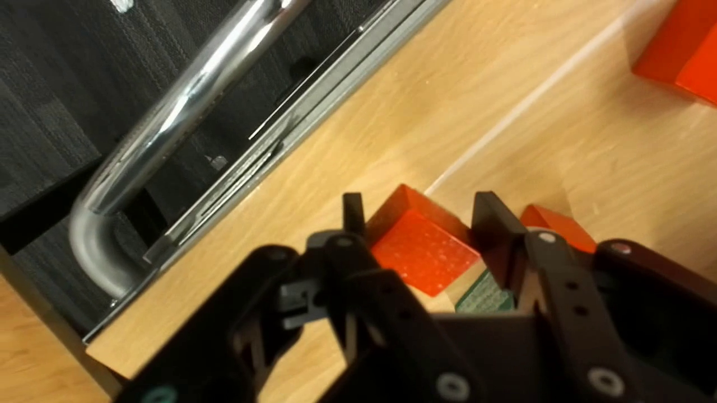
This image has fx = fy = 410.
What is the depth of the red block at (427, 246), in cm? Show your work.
Actual size ≈ 4.1 cm
Endpoints: (377, 211), (463, 272)
Size in the image = sqrt((463 - 377)^2 + (272 - 211)^2) = 105 px
Depth = focal length * actual size / size in the image = 410 * 4.1 / 105 = 16.0 cm
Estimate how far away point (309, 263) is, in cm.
12.2
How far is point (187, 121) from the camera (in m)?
0.218
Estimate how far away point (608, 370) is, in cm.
6.9
